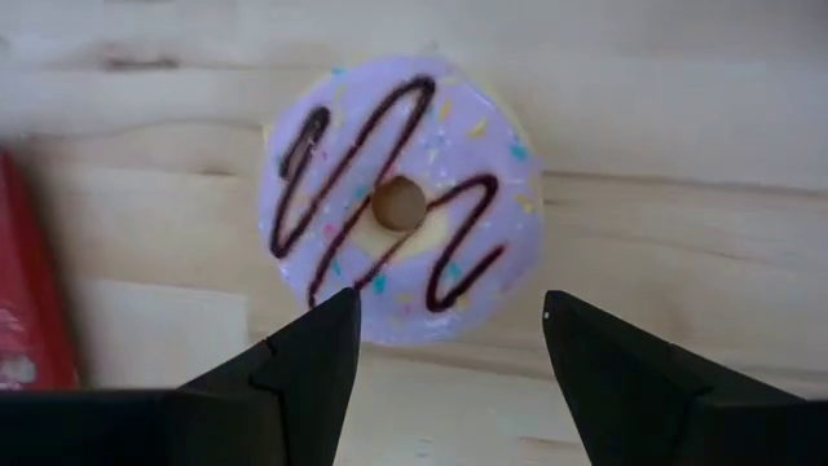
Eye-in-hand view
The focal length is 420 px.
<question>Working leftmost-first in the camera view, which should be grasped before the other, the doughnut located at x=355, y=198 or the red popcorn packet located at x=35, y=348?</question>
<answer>The red popcorn packet</answer>
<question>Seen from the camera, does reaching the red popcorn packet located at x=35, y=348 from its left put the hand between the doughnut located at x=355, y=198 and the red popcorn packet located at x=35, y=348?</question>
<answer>No</answer>
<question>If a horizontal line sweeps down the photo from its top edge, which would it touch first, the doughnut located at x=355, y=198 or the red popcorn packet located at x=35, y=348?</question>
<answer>The doughnut</answer>
